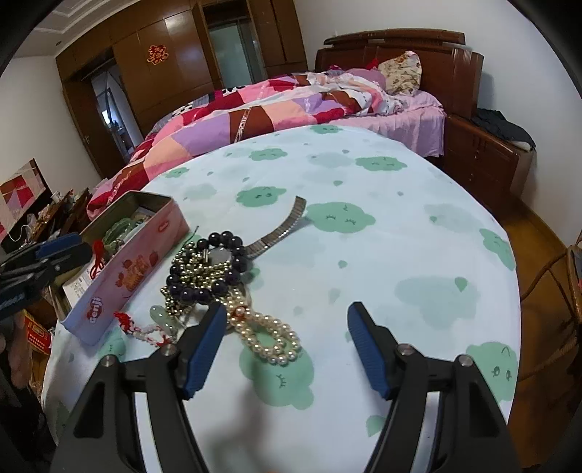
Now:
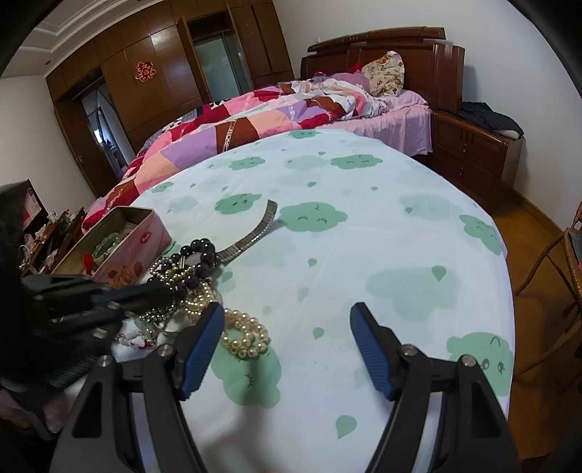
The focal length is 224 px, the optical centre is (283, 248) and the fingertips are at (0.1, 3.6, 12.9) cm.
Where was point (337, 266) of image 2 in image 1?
[366, 270]
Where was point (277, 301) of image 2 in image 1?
[308, 301]
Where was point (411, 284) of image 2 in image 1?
[436, 293]
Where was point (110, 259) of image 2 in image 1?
[125, 247]
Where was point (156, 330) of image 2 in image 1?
[177, 325]
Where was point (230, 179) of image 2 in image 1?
[251, 170]
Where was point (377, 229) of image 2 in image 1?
[404, 236]
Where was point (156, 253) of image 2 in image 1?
[173, 243]
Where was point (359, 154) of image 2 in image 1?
[383, 156]
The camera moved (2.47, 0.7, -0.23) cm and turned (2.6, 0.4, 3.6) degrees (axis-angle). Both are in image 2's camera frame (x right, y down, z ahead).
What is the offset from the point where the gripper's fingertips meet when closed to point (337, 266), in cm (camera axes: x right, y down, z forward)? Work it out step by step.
Match in image 1: (366, 270)
Lens distortion: too large to triangulate
Estimated depth ~ 16.9 cm
Right of the camera = (x - centre x) * depth / focal length = (337 - 283) * 16.9 / 224 = 4.1 cm
Down from the camera = (y - centre y) * depth / focal length = (266 - 248) * 16.9 / 224 = 1.4 cm
Offset = (right, down, depth) - fingertips = (4.1, 1.4, 16.9) - (0.1, 3.6, 12.9) = (4.0, -2.2, 4.0) cm
Between the fingers? no
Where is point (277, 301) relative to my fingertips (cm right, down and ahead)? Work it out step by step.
Match in image 1: (308, 301)
Lens distortion: small
With the camera's turn undone = (308, 301) rotated by (-2.6, -0.4, -3.6) degrees = (310, 310)
Parallax in x = 310 - 277 = 33 px
Pixels from centre = 310 - 283 = 27 px
Depth = (focal length * move right - pixels from centre * move ahead) / parallax = (224 * 2.47 - 27 * (-0.23)) / 33 = (553.28 - (-6.21)) / 33 = 559.49 / 33 = 17.0 cm
Right of the camera = (x - centre x) * depth / focal length = (277 - 283) * 17.0 / 224 = -0.5 cm
Down from the camera = (y - centre y) * depth / focal length = (301 - 248) * 17.0 / 224 = 4.0 cm
Offset = (right, down, depth) - fingertips = (-0.5, 4.0, 17.0) - (0.1, 3.6, 12.9) = (-0.6, 0.4, 4.1) cm
Between the fingers? no
